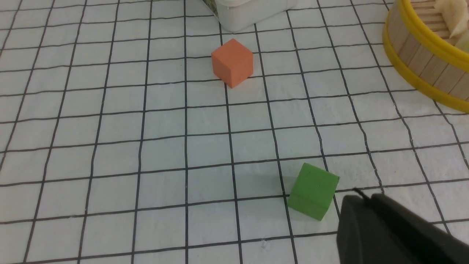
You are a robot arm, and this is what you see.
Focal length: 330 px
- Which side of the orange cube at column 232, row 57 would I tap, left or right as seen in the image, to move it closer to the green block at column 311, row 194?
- Left.
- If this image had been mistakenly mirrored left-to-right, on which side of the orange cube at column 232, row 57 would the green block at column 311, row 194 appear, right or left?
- Left.
